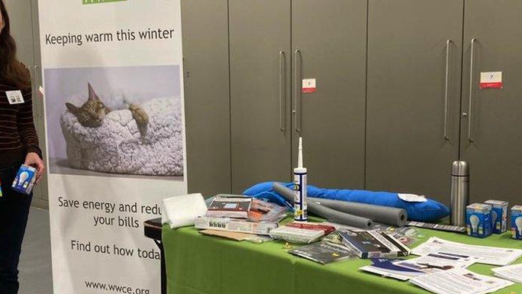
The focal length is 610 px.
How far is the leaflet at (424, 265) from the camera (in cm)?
152.3
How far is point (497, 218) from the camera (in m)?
1.808
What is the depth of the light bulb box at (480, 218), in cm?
178.1
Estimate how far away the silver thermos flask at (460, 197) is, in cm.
187.0
